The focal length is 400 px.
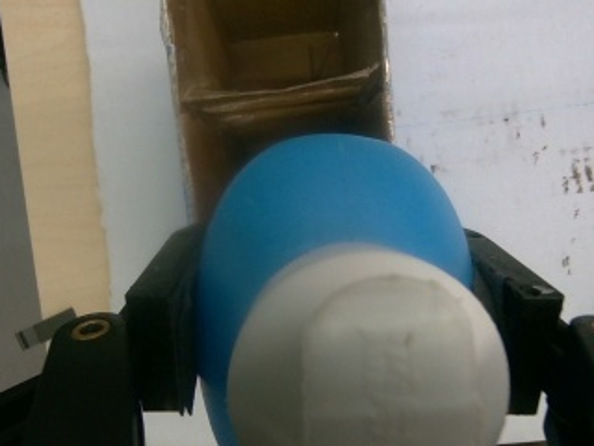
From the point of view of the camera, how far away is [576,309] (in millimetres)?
367

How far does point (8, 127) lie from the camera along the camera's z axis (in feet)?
3.10

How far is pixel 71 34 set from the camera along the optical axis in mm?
364

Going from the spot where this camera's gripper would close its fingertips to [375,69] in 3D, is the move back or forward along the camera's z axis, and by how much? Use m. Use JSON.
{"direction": "forward", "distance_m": 0.080}

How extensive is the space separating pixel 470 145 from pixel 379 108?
0.641 ft

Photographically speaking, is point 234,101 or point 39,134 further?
point 39,134

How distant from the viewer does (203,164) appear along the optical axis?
0.723ft

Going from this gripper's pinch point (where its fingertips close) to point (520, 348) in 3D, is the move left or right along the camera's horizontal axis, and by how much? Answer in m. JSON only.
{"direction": "right", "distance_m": 0.035}

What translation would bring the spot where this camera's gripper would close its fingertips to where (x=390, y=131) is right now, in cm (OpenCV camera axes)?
(3.8, -5.0, 7.9)

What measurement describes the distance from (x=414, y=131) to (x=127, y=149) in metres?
0.26

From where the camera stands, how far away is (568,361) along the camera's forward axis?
0.07m

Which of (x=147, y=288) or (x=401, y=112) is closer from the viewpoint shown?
(x=147, y=288)

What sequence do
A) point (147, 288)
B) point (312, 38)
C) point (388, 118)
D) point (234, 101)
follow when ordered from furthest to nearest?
point (312, 38) > point (234, 101) > point (388, 118) > point (147, 288)

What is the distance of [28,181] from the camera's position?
0.37 meters

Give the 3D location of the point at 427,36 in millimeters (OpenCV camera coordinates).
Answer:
(115, -164, 355)

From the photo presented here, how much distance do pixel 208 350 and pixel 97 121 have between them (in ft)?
1.14

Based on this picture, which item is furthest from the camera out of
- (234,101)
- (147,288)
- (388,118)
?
(234,101)

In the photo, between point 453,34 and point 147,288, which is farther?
point 453,34

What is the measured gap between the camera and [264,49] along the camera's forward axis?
0.35 meters

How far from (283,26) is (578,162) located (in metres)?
0.28

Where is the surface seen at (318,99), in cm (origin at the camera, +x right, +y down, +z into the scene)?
(1.2, -7.1, 23.1)

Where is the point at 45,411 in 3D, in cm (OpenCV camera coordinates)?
(-3.3, 2.5, 5.1)

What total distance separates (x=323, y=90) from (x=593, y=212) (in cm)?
29.6

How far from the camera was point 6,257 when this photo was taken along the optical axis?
957mm

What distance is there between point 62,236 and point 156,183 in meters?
0.11

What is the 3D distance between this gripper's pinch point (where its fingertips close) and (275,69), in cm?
27.9

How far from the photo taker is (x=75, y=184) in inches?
14.63
